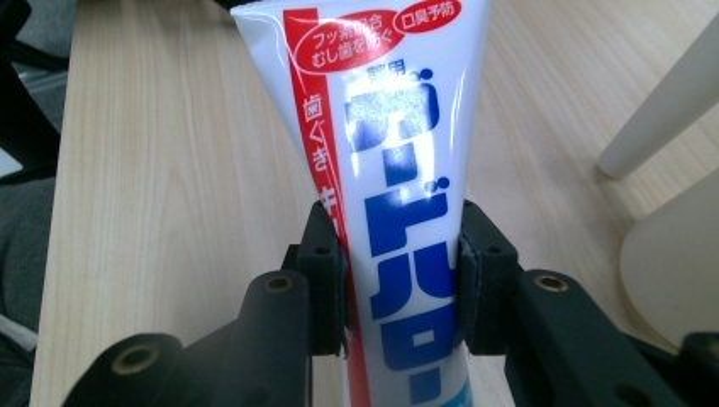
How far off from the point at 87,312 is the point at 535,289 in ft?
0.687

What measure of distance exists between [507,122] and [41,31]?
1.953 meters

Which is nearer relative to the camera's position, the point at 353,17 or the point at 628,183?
the point at 353,17

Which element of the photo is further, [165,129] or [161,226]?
[165,129]

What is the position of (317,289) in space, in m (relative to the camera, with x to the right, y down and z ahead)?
(-0.008, 0.018, 0.076)

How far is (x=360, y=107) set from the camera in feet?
0.243

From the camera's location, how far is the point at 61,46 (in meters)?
1.421

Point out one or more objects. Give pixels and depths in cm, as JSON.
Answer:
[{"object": "tube", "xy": [399, 170], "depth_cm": 7.7}]

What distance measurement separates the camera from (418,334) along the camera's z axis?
86 millimetres

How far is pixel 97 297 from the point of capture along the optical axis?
0.188 meters

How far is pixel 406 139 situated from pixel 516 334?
44mm

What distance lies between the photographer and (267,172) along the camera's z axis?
8.49 inches

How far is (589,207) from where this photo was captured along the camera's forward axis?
0.191m

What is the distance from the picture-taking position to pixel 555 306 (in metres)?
0.063

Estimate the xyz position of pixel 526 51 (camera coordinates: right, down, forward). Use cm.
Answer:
(11.1, -10.0, 24.2)

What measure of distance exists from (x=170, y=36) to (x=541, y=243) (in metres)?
0.292

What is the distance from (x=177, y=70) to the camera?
10.25 inches
